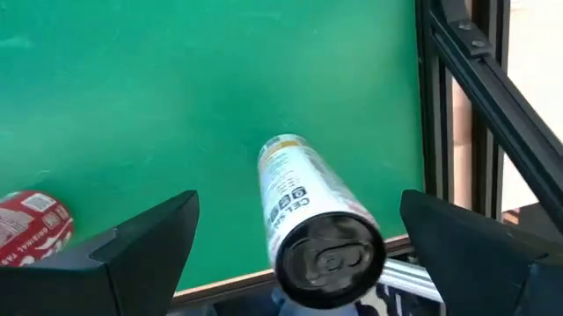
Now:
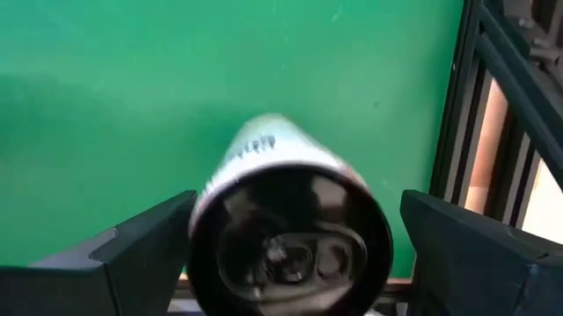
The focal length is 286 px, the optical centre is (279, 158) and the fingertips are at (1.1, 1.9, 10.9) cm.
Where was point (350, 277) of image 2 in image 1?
[365, 263]
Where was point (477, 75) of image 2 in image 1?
[439, 66]
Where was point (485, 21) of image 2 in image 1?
[434, 25]
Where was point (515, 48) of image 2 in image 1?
[460, 50]
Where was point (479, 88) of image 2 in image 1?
[443, 75]
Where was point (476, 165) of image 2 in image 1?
[456, 127]
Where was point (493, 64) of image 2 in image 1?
[448, 61]
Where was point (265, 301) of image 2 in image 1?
[318, 287]
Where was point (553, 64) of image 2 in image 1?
[490, 58]
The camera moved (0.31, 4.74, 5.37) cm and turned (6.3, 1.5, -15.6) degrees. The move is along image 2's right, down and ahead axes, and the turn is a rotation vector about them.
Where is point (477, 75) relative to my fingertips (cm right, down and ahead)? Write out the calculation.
Match in image 1: (439, 66)
Lens distortion: small
Corrected for the turn = (439, 66) rotated by (-6.3, -1.5, 15.6) degrees = (440, 144)
Shift in y = 144 - 75 = 69 px
Pixels from centre = 144 - 158 = -14 px
Depth = (focal length * move down - pixels from centre * move ahead) / shift = (286 * 4.74 - (-14) * 5.37) / 69 = (1355.64 - (-75.18)) / 69 = 1430.82 / 69 = 20.7 cm
Right of the camera = (x - centre x) * depth / focal length = (477 - 279) * 20.7 / 286 = 14.3 cm
Down from the camera = (y - centre y) * depth / focal length = (75 - 158) * 20.7 / 286 = -6.0 cm
Offset = (right, down, depth) - fingertips = (14.3, -6.0, 20.7) - (1.1, 1.9, 10.9) = (13.2, -7.9, 9.8) cm
Would closing now pinch that exact spot? no
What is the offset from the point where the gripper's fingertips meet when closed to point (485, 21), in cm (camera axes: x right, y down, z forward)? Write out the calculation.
Match in image 1: (434, 25)
Lens distortion: small
Corrected for the turn = (434, 25) rotated by (-6.3, -1.5, 15.6) degrees = (444, 105)
Shift in y = 105 - 21 = 84 px
Pixels from centre = 105 - 158 = -53 px
Depth = (focal length * move down - pixels from centre * move ahead) / shift = (286 * 4.74 - (-53) * 5.37) / 84 = (1355.64 - (-284.61)) / 84 = 1640.25 / 84 = 19.5 cm
Right of the camera ~ 14.2 cm
Down from the camera ~ -9.5 cm
Offset = (right, down, depth) - fingertips = (14.2, -9.5, 19.5) - (1.1, 1.9, 10.9) = (13.1, -11.4, 8.6) cm
Would closing now pinch that exact spot? no
